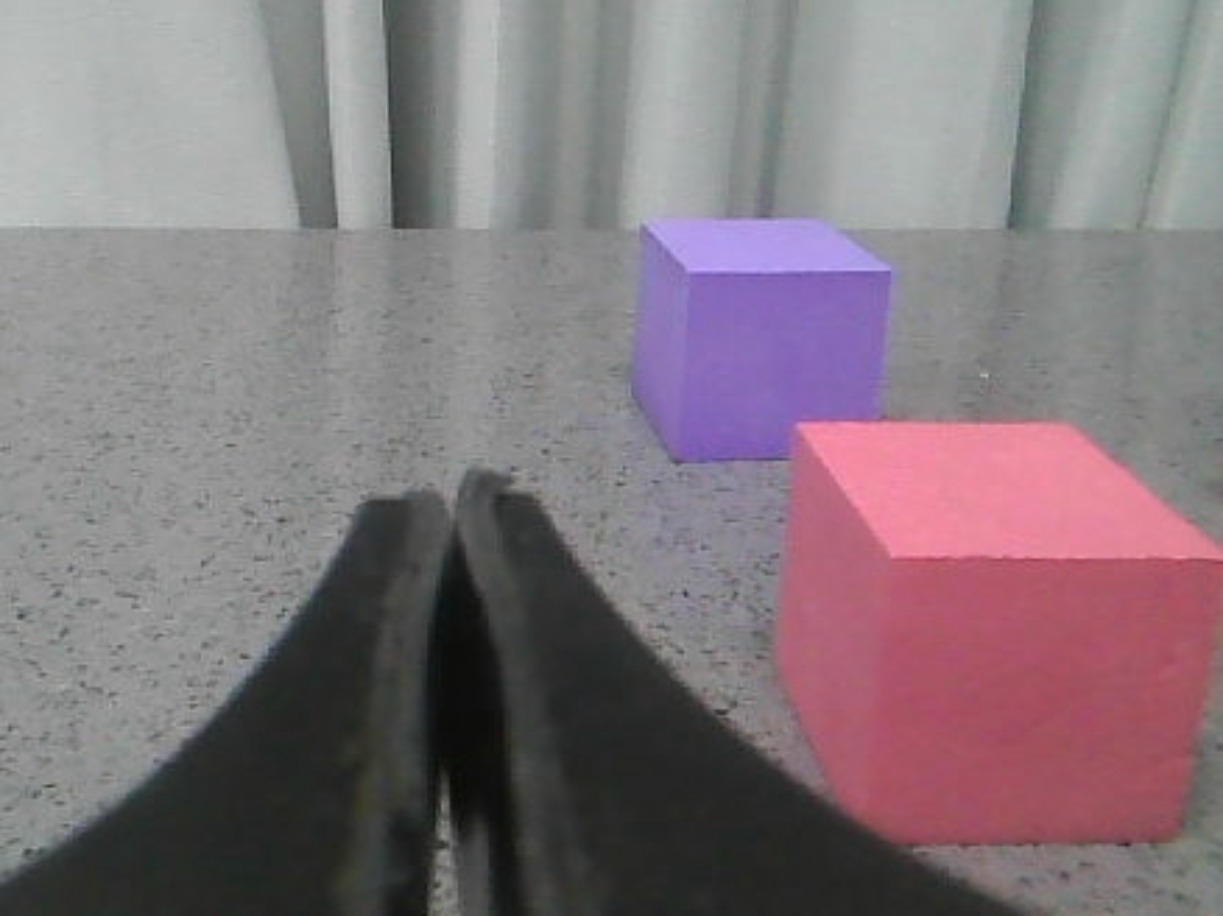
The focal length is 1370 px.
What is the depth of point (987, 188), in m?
0.680
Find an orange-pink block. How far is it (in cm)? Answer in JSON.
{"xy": [998, 615], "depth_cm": 23.9}
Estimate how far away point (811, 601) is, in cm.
28.0
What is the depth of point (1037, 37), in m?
0.678
